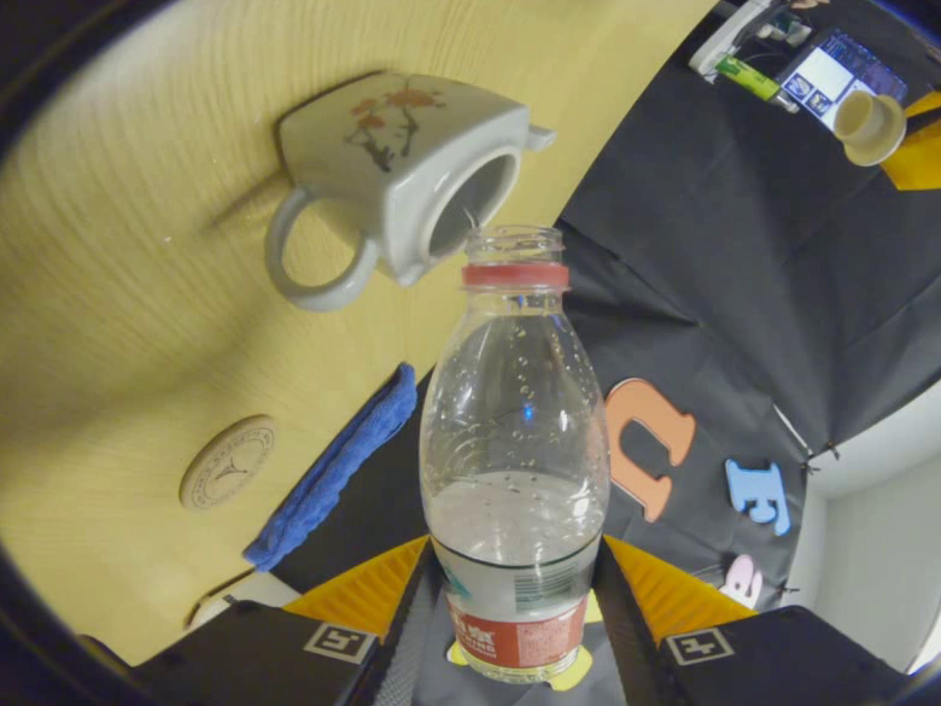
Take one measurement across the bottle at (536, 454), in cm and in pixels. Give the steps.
True size ≈ 5.4 cm
Endpoints: (420, 454), (607, 454)
Apparent size = 607 - 420 = 187 px
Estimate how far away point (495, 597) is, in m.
0.104
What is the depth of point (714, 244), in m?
0.958
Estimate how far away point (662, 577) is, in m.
0.100
